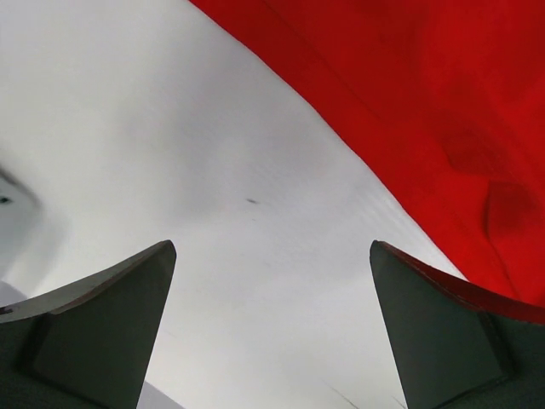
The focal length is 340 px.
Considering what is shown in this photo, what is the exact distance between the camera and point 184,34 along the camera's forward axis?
15.7 centimetres

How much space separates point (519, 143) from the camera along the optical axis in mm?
142

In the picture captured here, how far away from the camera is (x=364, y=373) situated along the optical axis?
0.27 meters

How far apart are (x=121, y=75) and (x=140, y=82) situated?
0.01 m

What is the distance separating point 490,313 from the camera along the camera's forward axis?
2.76 inches

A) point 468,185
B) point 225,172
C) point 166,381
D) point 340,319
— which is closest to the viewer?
point 468,185

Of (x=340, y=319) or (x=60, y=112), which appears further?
(x=340, y=319)

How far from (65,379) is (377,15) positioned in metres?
0.15

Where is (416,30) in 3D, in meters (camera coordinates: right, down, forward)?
(0.056, -0.070, 0.129)

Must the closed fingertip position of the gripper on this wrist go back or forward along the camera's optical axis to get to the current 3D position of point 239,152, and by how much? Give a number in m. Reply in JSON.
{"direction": "forward", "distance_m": 0.035}

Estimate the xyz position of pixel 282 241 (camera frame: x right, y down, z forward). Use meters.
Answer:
(0.005, 0.020, 0.212)

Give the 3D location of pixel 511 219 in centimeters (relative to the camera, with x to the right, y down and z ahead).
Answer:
(11.6, 0.5, 16.2)

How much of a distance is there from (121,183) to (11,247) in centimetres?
9.3

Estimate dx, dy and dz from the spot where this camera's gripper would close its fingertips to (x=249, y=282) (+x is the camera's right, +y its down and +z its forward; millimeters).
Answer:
(-17, 35, 92)

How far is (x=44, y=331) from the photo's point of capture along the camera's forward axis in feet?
0.22

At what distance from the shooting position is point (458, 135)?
147 millimetres

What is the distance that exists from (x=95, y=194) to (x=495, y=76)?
239 millimetres

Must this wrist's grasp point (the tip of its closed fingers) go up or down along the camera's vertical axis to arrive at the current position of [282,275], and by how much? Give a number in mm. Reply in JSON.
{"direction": "down", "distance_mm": 28}

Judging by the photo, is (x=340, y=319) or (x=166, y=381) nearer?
(x=340, y=319)

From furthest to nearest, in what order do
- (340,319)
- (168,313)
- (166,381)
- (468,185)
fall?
(166,381) > (168,313) > (340,319) > (468,185)

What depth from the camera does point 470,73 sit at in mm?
132

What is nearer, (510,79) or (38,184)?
(510,79)

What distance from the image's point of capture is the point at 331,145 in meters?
0.17

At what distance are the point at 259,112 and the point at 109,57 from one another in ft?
0.28

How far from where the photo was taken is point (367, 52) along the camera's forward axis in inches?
5.47

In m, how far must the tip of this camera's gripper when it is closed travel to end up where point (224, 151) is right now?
0.07

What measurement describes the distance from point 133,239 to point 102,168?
5.8 centimetres
